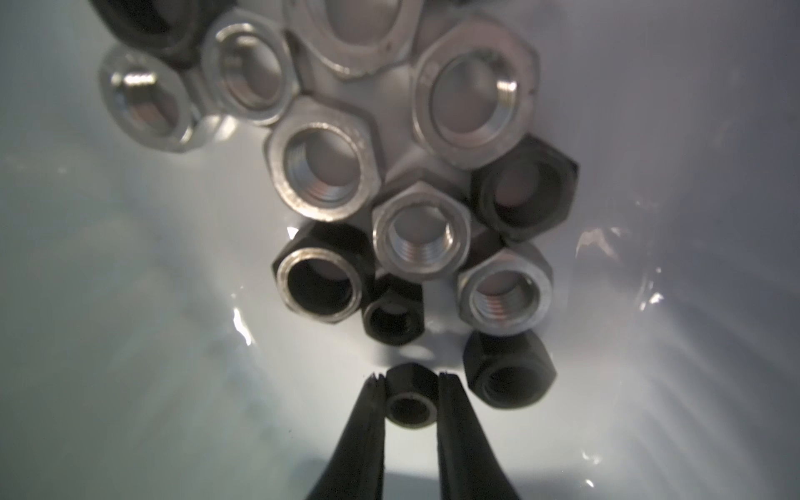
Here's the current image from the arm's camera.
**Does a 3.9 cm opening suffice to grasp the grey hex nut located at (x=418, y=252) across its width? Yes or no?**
Yes

